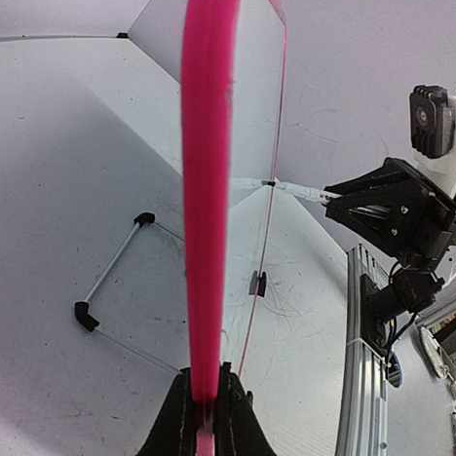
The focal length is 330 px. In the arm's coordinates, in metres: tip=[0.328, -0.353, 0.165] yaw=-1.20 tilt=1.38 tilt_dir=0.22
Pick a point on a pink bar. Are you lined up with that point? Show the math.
Pink bar: pixel (213, 7)
Where the gripper would land if lowered straight down: (66, 438)
Offset right in the picture ≈ -0.058 m, ignoring height (the point only appears right of the landing spot because of the viewpoint)
Offset up in the picture ≈ 0.005 m
Picture right, in the arm's axes = (cos(yaw), sin(yaw)) = (cos(-1.20), sin(-1.20)) = (0.362, -0.932)
Picture up, in the arm's axes = (-sin(yaw), cos(yaw)) = (0.932, 0.362)
Move = offset right · picture right + offset up · picture up = -0.058 · (0.362, -0.932) + 0.005 · (0.932, 0.362) = (-0.016, 0.056) m
Goal = tip + move = (0.328, -0.353) + (-0.016, 0.056) = (0.312, -0.297) m
Distance to move = √((-0.016)² + 0.056²) = 0.058 m
Lined up (within 0.02 m)? 0.058 ≥ 0.02, so no
